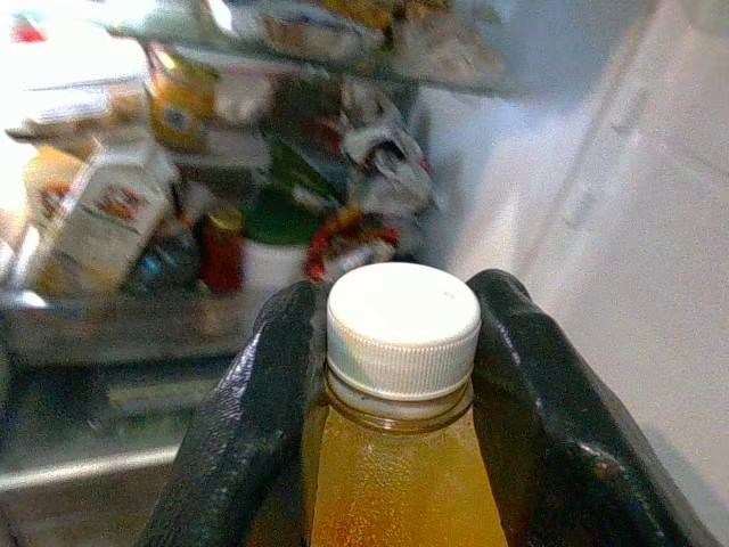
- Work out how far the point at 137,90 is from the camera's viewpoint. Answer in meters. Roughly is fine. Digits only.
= 0.42
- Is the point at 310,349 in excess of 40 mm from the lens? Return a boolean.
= true
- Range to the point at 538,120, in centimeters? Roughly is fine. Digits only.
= 42
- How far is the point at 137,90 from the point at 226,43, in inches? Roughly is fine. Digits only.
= 4
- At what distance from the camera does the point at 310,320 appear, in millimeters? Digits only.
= 74
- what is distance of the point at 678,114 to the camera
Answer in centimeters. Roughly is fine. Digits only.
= 30
